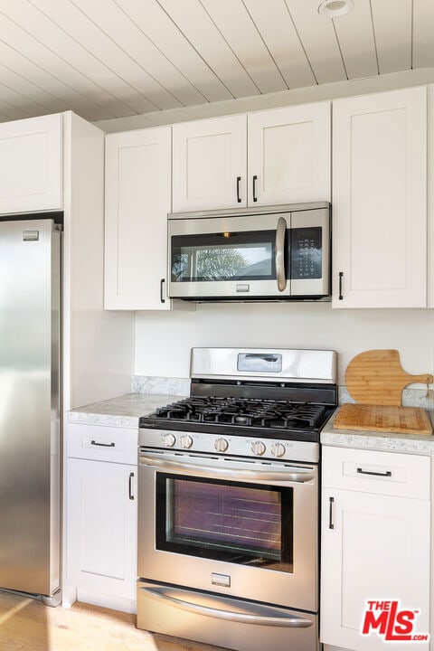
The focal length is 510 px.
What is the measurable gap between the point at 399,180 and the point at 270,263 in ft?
2.10

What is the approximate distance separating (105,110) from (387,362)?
81.5 inches

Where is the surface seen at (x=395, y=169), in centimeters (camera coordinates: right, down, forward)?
(75, -66, 216)

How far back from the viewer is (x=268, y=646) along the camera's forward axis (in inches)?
79.4

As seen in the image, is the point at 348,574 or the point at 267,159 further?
the point at 267,159

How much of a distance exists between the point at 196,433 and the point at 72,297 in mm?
877

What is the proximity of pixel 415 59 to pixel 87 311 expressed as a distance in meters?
1.92

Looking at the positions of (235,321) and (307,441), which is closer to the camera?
(307,441)

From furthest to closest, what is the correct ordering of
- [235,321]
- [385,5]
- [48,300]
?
[235,321]
[48,300]
[385,5]

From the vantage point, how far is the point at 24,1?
189 cm

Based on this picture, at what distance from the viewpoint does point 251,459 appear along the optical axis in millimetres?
2045

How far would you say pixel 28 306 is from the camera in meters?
2.36

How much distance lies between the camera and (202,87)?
103 inches

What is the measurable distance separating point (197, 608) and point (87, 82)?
2.49m

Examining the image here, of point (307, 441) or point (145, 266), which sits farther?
point (145, 266)

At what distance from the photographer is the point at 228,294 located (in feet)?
7.74

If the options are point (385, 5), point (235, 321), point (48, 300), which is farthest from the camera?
point (235, 321)

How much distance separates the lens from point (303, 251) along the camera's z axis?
2242 mm

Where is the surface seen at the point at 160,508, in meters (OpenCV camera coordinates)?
(-0.24, 0.78, 2.19)

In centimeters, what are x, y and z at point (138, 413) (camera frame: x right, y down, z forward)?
(-36, 40, 235)

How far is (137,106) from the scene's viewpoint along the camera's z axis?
2848 millimetres

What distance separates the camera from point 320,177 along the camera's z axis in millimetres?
2260

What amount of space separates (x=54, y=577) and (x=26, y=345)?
108cm
